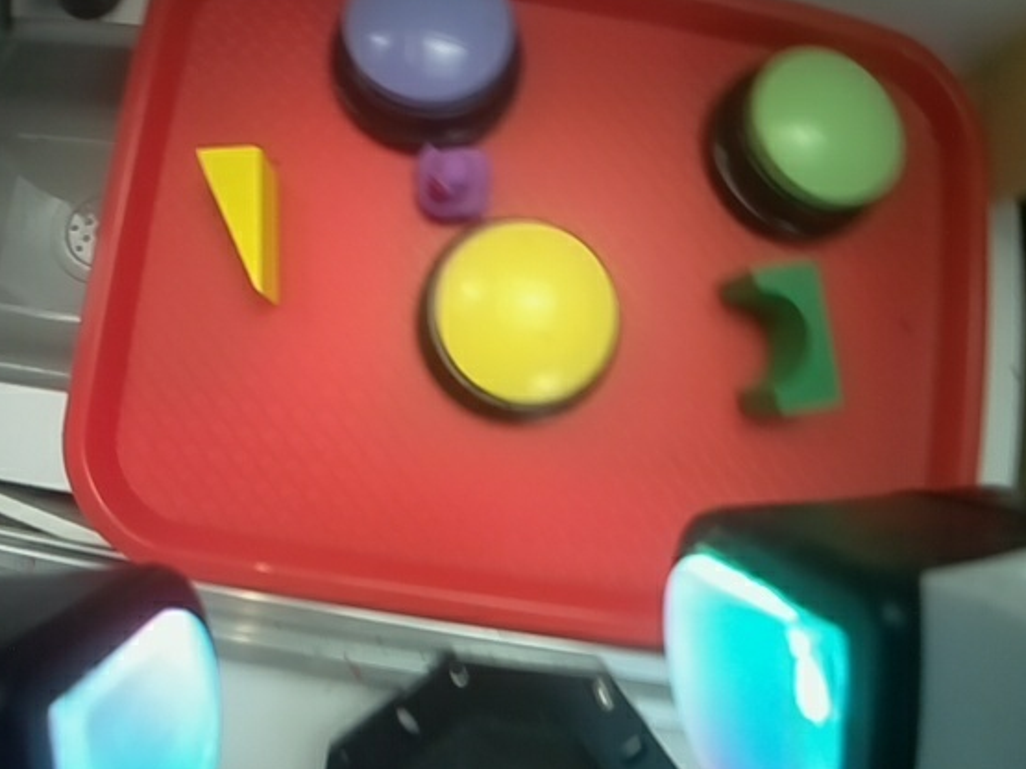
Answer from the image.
the yellow button span across:
7.6cm
estimated depth of the wedge:
24.1cm
